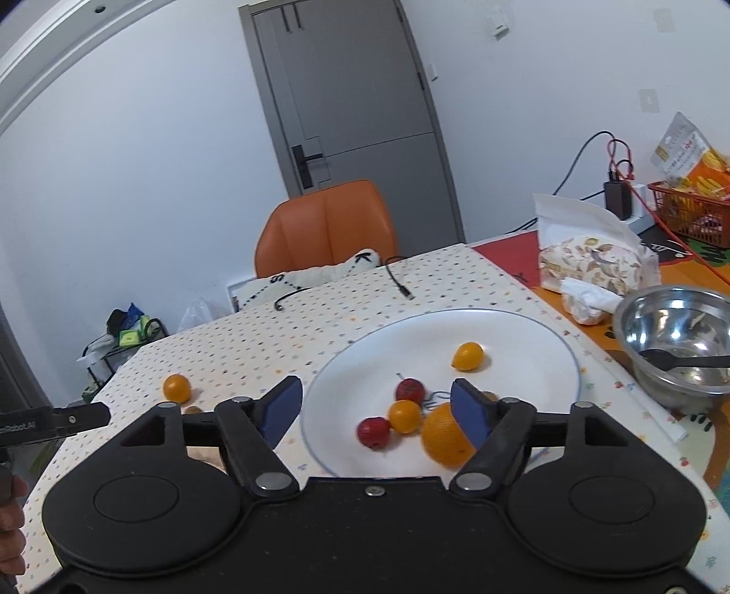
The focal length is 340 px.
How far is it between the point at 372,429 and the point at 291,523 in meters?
0.189

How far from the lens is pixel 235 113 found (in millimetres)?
1484

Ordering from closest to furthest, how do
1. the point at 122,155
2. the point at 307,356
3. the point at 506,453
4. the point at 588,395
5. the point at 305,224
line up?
the point at 506,453
the point at 588,395
the point at 307,356
the point at 305,224
the point at 122,155

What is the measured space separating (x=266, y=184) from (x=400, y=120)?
788 millimetres

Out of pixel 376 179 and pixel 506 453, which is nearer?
pixel 506 453

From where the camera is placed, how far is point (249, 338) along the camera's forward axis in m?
0.494

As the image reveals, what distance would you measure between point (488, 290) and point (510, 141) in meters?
0.950

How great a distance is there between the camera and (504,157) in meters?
1.179

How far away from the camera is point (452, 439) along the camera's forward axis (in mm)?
187

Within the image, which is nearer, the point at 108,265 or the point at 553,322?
the point at 553,322

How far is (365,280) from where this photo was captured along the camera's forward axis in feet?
1.955

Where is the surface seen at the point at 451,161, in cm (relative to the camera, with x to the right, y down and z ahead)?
(41.0, -75.6, 171.0)

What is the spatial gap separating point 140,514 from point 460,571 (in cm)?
5.2

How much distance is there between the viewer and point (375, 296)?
513 mm

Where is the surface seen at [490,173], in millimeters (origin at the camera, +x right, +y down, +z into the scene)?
(496, -549, 1337)

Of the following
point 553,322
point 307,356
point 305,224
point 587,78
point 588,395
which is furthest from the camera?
point 305,224

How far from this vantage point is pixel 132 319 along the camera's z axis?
1.645m

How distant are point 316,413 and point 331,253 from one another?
0.841 meters

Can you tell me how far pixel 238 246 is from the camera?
1.735 meters

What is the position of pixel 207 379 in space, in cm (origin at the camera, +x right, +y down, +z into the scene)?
(-22.3, 10.4, 40.5)

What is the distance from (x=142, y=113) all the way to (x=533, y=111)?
6.300ft

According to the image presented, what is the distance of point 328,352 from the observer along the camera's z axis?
395mm

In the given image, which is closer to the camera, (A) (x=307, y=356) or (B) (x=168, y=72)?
(A) (x=307, y=356)
